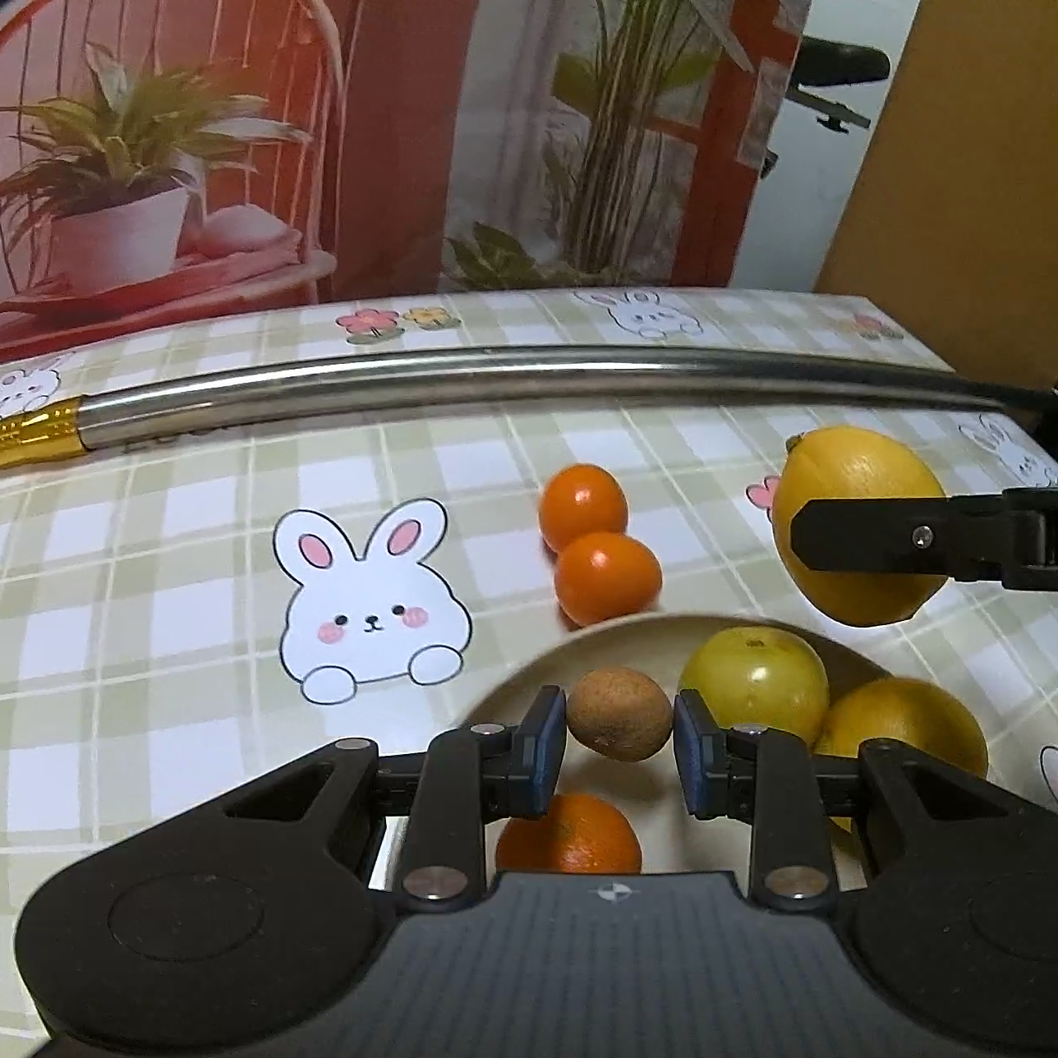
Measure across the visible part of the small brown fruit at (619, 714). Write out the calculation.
Real span ≈ 2.2 cm
Opposite edges: (619, 667), (619, 761)
Span in the image = 761 − 667 = 94 px
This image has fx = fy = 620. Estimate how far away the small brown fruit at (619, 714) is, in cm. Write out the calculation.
Depth = focal length × real span / span in the image = 620 × 2.2 / 94 = 14.5 cm
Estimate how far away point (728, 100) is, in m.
0.53
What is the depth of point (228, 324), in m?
0.32
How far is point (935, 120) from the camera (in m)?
0.43
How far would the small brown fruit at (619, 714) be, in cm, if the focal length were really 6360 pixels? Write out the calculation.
Depth = focal length × real span / span in the image = 6360 × 2.2 / 94 = 148.9 cm
